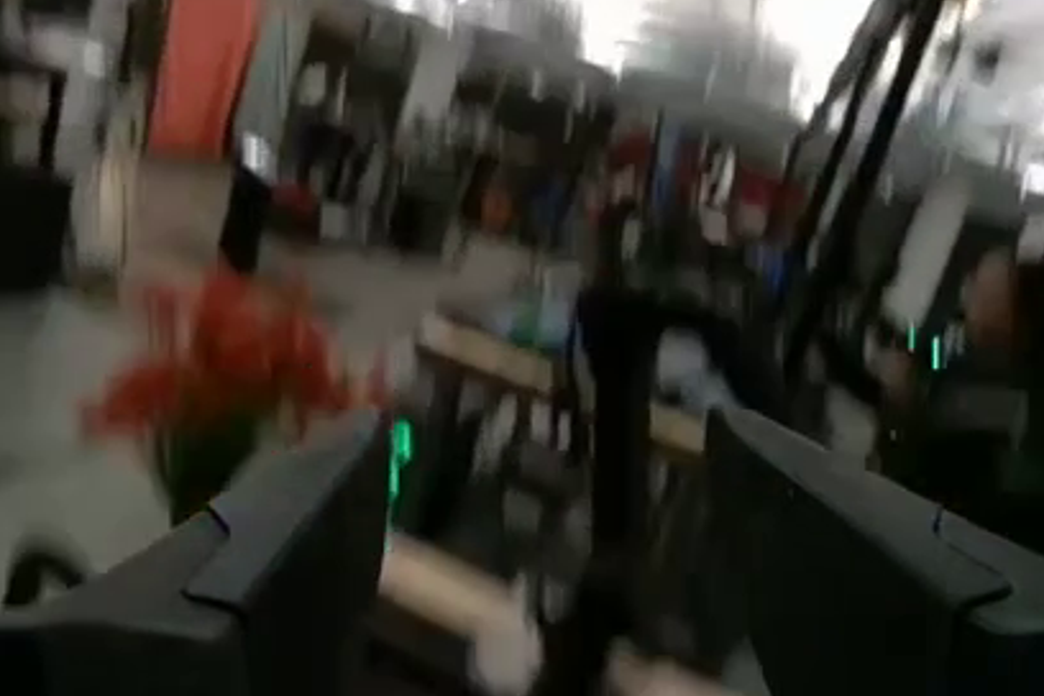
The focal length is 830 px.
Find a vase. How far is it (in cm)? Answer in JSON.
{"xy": [205, 451], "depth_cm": 55.0}
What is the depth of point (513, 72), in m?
5.046
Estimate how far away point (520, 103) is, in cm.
506.8
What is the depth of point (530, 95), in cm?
505.1
